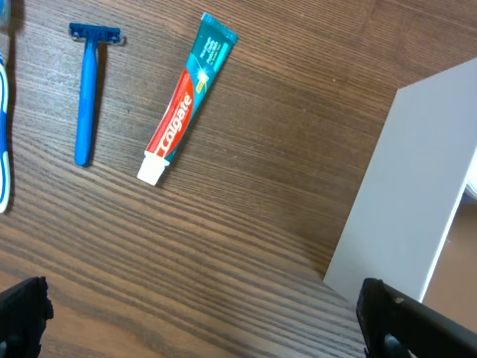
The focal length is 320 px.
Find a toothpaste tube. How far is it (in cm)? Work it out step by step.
Pixel: (217, 39)
Edges: (153, 184), (221, 24)
Apparent span = √((221 − 153)² + (184 − 24)²) = 174 px
Physical span ≈ 14.2 cm
Distance = focal length × physical span ÷ apparent span = 320 × 14.2 ÷ 174 = 26.1 cm
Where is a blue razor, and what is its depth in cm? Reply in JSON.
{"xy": [97, 34], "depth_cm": 25.5}
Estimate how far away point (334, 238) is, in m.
0.280
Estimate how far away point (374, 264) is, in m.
0.219
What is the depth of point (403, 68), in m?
0.284
